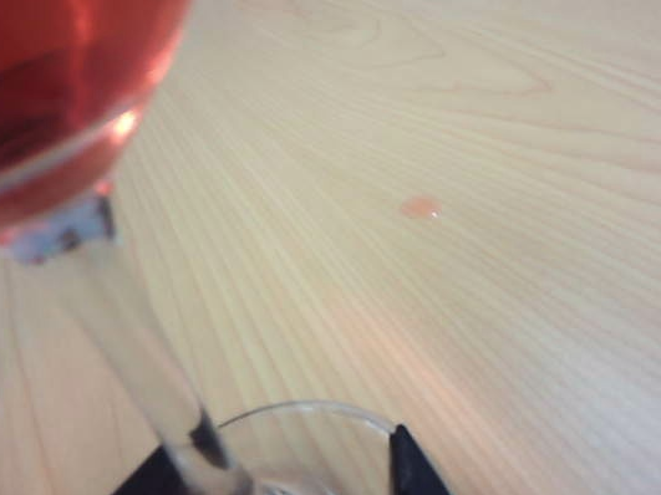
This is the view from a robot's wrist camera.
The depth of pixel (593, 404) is 12.4 cm.
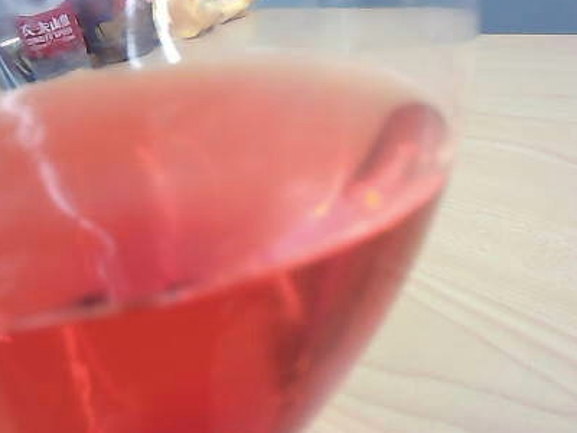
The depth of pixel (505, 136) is 40.5 cm.
